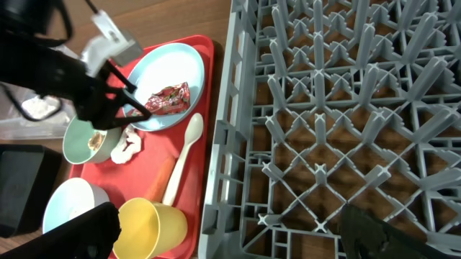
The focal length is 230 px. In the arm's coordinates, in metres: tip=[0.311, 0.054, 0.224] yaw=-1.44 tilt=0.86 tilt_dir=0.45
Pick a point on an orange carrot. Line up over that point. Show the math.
Orange carrot: at (155, 191)
Going straight down, the gripper lands at: (292, 218)
Error right in the picture ≈ -0.203 m
Error up in the picture ≈ 0.039 m
Picture right, in the arm's axes = (cos(yaw), sin(yaw)) = (cos(-1.44), sin(-1.44)) = (0.130, -0.991)
Picture up, in the arm's axes = (-sin(yaw), cos(yaw)) = (0.991, 0.130)
Move = error right × picture right + error up × picture up = -0.203 × (0.130, -0.991) + 0.039 × (0.991, 0.130) = (0.012, 0.206) m
Goal = tip + move = (0.311, 0.054) + (0.012, 0.206) = (0.323, 0.260) m
Length of the move = √(0.012² + 0.206²) = 0.206 m
Lined up already (within 0.02 m)? 0.206 ≥ 0.02, so no
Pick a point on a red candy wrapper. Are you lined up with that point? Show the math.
Red candy wrapper: at (168, 101)
Going straight down, the gripper lands at: (292, 218)
Error right in the picture ≈ -0.193 m
Error up in the picture ≈ 0.194 m
Picture right, in the arm's axes = (cos(yaw), sin(yaw)) = (cos(-1.44), sin(-1.44)) = (0.130, -0.991)
Picture up, in the arm's axes = (-sin(yaw), cos(yaw)) = (0.991, 0.130)
Move = error right × picture right + error up × picture up = -0.193 × (0.130, -0.991) + 0.194 × (0.991, 0.130) = (0.167, 0.216) m
Goal = tip + move = (0.311, 0.054) + (0.167, 0.216) = (0.478, 0.270) m
Length of the move = √(0.167² + 0.216²) = 0.273 m
Lined up (within 0.02 m)? 0.273 ≥ 0.02, so no
